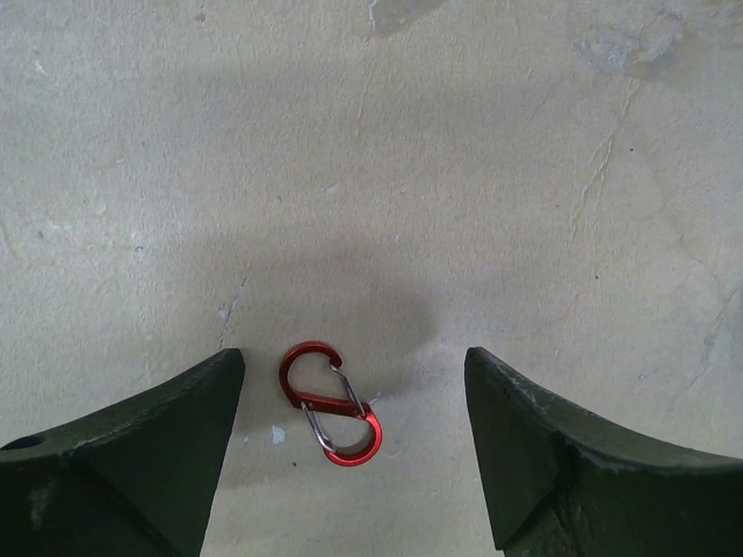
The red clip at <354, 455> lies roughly 4.4 cm from the fingertips.
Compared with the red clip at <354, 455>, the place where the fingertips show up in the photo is higher.
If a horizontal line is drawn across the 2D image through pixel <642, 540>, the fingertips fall above it.
